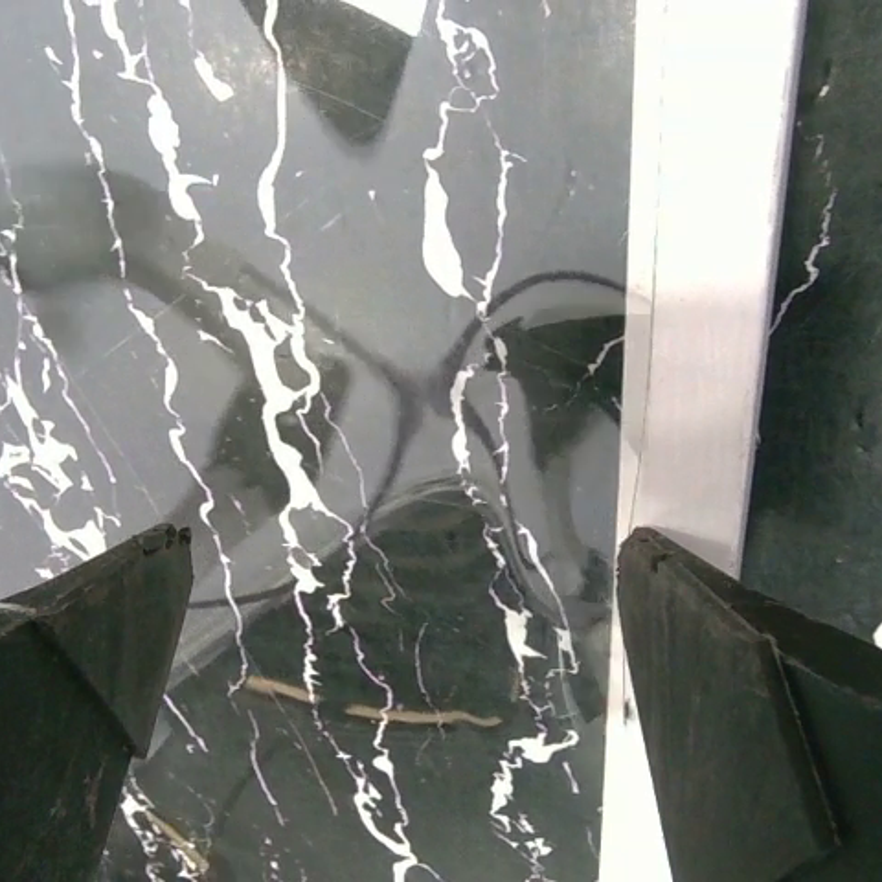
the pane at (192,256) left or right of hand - left
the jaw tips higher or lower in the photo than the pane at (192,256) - lower
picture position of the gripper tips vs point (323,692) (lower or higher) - higher
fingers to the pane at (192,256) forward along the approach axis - 84 millimetres
